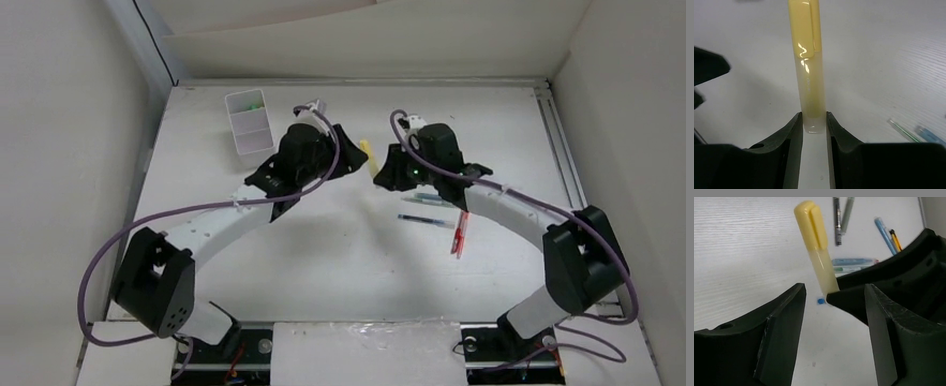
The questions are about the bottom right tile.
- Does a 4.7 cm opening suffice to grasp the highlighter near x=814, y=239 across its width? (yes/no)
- Yes
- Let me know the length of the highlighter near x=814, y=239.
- 9.8 cm
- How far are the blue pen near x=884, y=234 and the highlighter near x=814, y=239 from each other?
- 32.6 cm
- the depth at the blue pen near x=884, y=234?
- 48.8 cm
